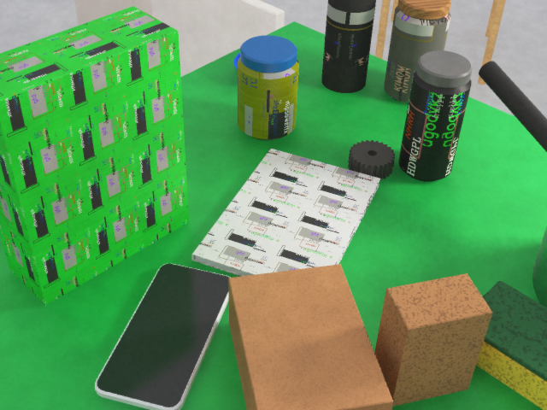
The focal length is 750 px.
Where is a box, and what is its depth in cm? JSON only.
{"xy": [90, 149], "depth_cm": 63.9}
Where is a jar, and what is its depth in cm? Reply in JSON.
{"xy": [413, 41], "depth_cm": 91.7}
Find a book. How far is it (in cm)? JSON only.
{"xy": [288, 217], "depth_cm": 78.6}
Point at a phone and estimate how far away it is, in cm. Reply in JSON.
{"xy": [165, 339], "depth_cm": 65.7}
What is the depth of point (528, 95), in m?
2.643
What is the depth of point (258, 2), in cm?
194.9
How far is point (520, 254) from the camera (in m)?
0.766
